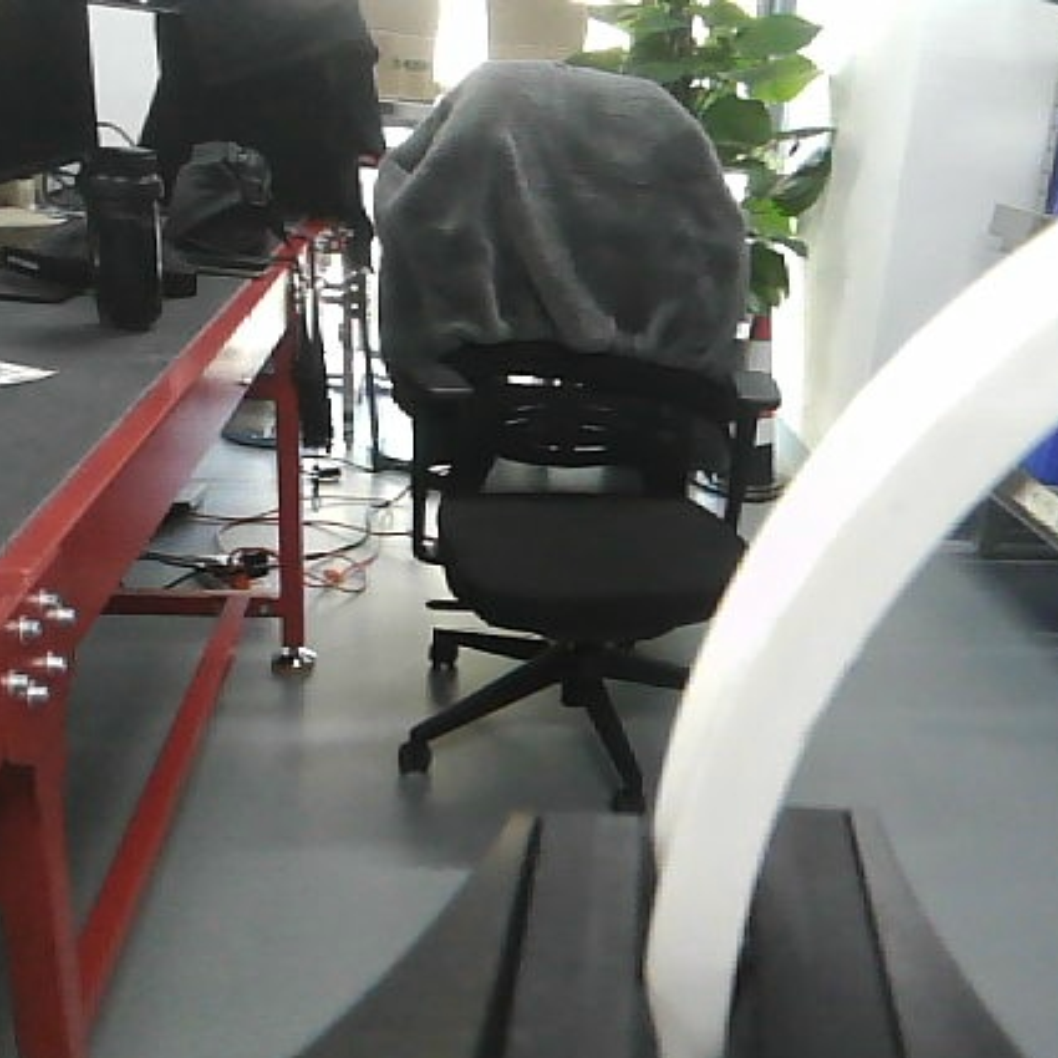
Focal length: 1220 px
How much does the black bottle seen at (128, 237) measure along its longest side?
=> ~20.9 centimetres
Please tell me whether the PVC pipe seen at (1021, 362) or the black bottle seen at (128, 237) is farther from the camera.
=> the black bottle
